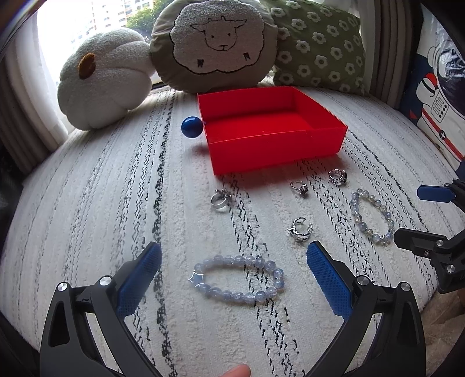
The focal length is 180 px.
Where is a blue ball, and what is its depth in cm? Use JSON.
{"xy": [192, 127], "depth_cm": 24.3}
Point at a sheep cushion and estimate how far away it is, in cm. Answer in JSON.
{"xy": [215, 43], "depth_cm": 32.1}
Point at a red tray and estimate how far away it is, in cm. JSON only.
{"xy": [320, 143], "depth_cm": 21.7}
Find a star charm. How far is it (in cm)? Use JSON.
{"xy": [196, 279], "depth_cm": 14.5}
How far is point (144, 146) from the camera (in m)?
0.299
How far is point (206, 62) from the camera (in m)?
0.354
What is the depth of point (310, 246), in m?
0.103
